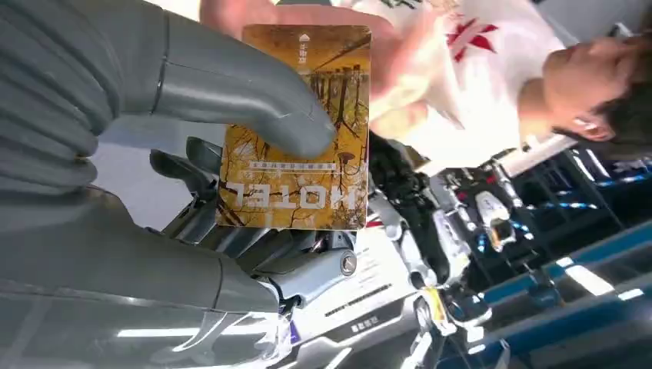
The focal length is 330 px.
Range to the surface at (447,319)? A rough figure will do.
1.7 meters

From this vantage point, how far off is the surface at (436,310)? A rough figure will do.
1.7 meters

